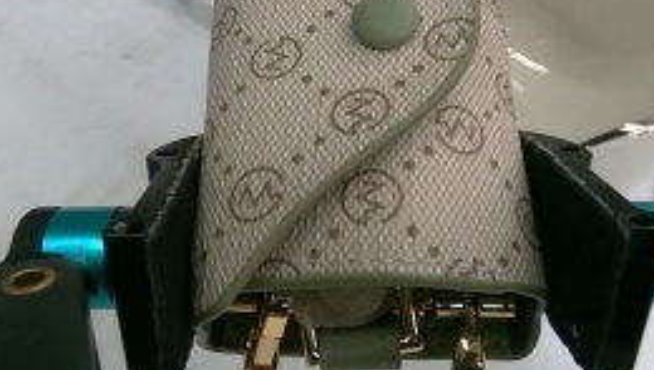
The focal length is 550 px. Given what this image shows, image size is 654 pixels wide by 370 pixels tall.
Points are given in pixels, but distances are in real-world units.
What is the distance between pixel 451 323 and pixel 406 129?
3.1 centimetres

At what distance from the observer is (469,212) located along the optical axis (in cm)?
8.3

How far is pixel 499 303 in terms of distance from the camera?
3.45 inches

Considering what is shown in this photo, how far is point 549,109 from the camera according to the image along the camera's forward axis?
20.3 cm

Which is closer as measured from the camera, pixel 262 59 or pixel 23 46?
pixel 262 59

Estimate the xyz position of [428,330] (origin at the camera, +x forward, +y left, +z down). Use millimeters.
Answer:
(87, -16, 23)

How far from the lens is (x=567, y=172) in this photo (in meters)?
0.086

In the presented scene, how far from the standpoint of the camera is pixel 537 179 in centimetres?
9.4

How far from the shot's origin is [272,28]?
0.095 metres

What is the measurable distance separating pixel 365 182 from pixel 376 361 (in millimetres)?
28

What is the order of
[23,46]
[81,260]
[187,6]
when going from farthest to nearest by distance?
1. [187,6]
2. [23,46]
3. [81,260]

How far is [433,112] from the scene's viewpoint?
8.8cm

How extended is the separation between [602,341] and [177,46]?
241mm

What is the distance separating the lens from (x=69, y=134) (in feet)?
0.764

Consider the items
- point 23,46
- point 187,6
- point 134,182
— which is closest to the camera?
point 134,182

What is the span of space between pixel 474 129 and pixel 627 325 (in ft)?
0.119

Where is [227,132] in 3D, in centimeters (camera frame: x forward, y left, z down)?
(9.1, 1.7, -0.9)

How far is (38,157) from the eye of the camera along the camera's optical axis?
8.86 inches

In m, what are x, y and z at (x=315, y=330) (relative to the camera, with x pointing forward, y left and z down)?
(0.087, 0.002, 0.023)

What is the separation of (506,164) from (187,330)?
0.058 m

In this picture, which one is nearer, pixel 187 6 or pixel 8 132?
pixel 8 132
